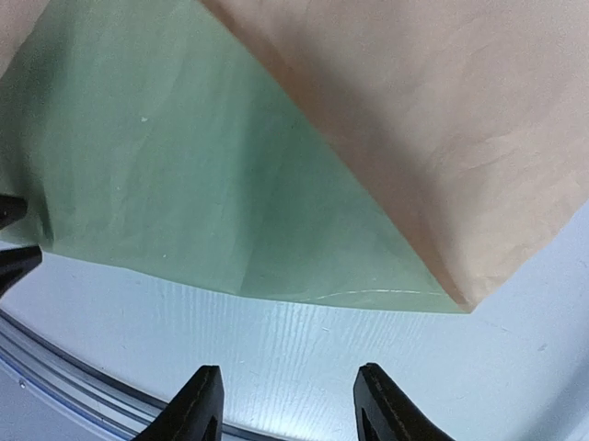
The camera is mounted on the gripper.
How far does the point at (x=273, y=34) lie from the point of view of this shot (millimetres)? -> 135 millimetres
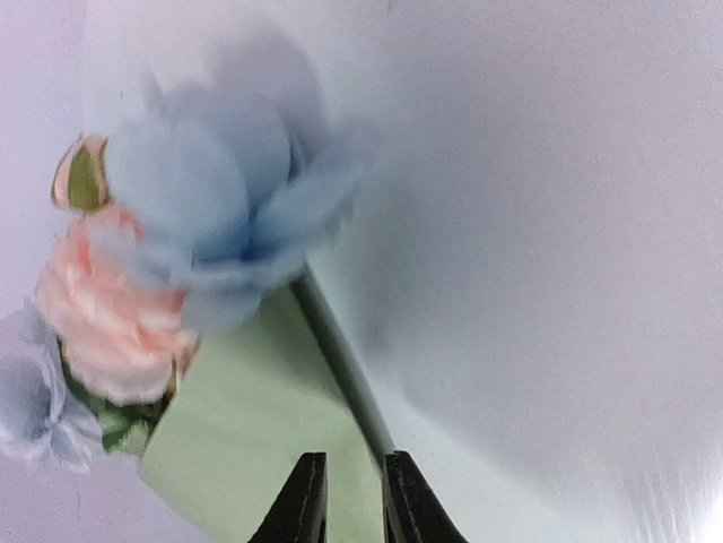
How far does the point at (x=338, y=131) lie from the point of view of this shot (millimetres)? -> 83 millimetres
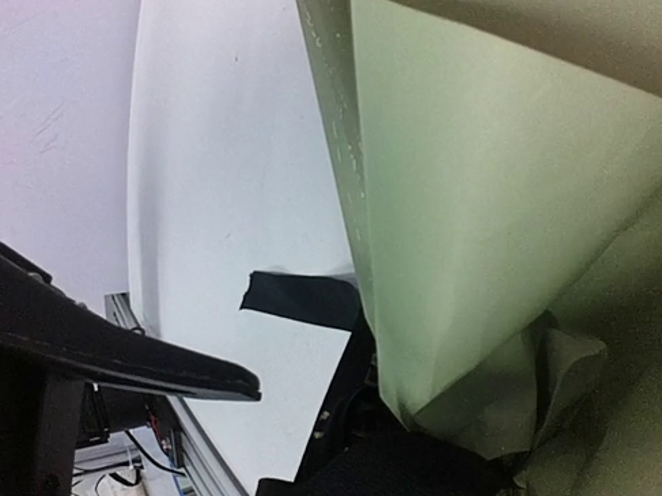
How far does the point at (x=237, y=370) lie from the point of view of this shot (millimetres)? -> 95 millimetres
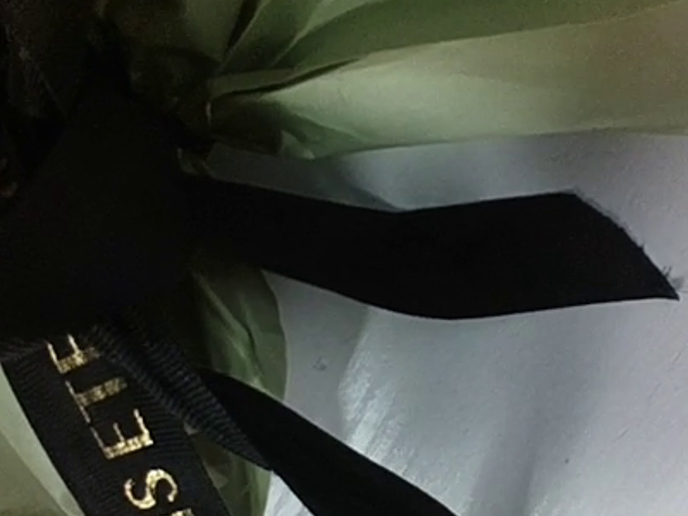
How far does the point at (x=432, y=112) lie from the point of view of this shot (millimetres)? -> 83 millimetres
